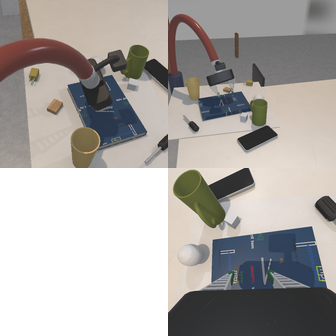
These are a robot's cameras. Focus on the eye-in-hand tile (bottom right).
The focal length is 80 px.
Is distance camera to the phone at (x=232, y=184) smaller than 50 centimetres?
yes
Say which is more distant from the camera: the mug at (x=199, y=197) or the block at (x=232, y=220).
block
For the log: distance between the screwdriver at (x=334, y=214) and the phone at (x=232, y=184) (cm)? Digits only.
27.5
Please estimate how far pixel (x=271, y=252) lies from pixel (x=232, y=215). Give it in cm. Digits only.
13.8
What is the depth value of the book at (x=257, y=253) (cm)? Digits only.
18.8
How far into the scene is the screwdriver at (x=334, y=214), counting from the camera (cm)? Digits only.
18.4
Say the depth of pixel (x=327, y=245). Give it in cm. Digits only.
19.4
